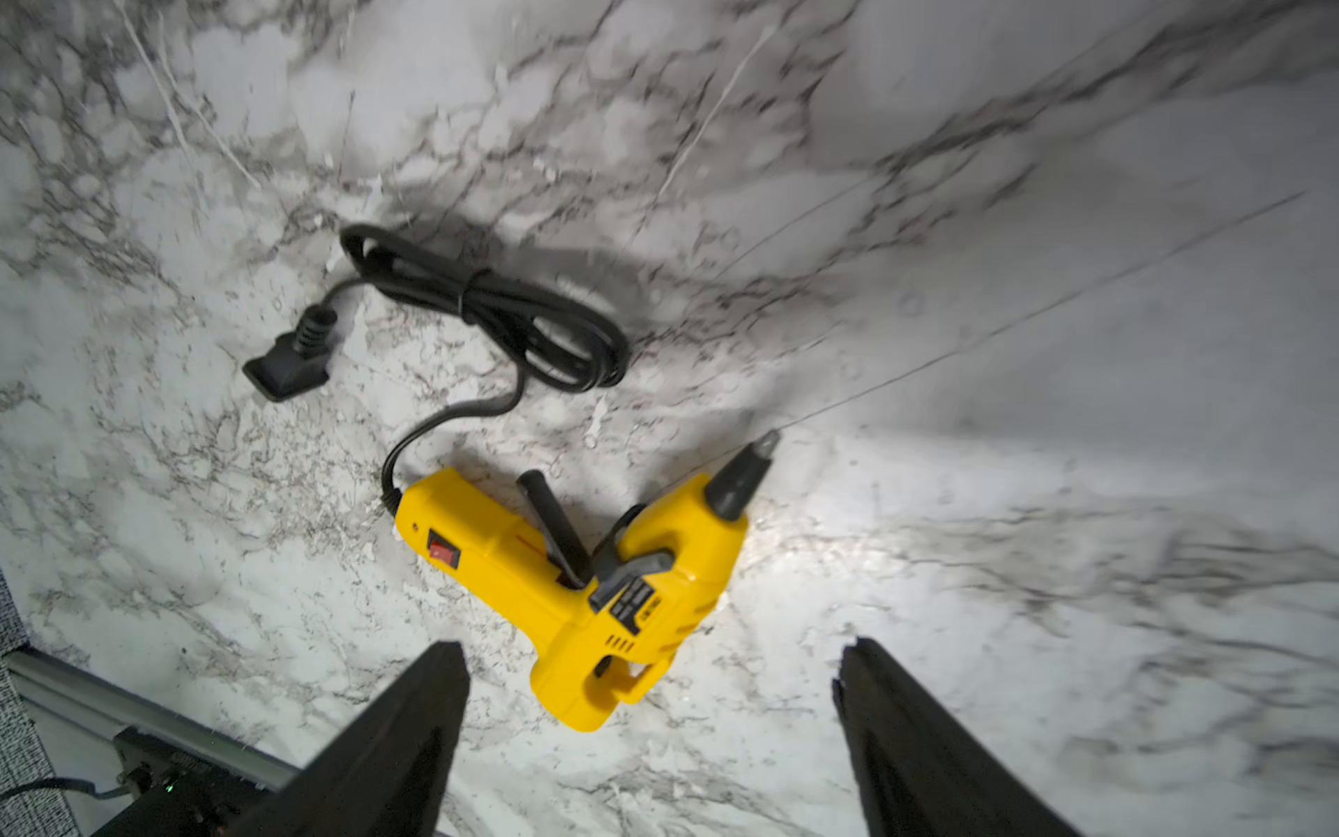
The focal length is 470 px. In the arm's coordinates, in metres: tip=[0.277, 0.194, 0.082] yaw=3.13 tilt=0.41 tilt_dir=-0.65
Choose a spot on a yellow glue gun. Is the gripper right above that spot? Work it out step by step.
Yellow glue gun: at (607, 608)
Going straight down, the gripper lands at: (709, 555)
Gap right in the image ≈ -0.033 m
Gap up in the image ≈ -0.021 m
Image right, in the arm's axes = (cos(yaw), sin(yaw)) = (cos(3.13), sin(3.13)) = (-1.000, 0.012)
Image up, in the arm's axes = (-sin(yaw), cos(yaw)) = (-0.012, -1.000)
Move = gap right · image right + gap up · image up = -0.033 · (-1.000, 0.012) + (-0.021) · (-0.012, -1.000) = (0.033, 0.021) m
Goal = tip + move = (0.277, 0.194) + (0.033, 0.021) = (0.310, 0.215) m
Distance to move = √(0.033² + 0.021²) = 0.039 m
Lined up (within 0.02 m)? 0.039 ≥ 0.02, so no
